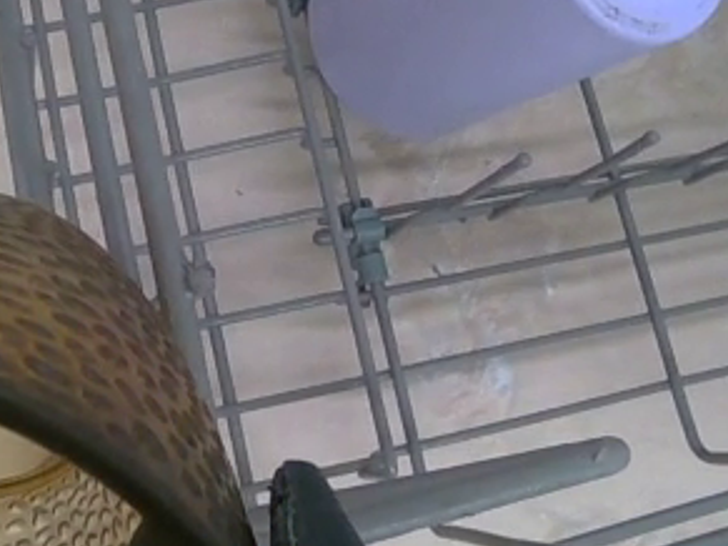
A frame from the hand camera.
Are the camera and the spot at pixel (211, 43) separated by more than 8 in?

yes

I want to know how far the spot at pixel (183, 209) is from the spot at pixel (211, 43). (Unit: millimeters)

roughly 71 mm

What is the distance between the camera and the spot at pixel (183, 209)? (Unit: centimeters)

roughly 37 cm

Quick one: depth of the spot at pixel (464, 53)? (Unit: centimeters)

roughly 29 cm

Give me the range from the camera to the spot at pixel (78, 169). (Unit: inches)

roughly 14 in

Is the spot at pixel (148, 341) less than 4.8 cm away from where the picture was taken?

no

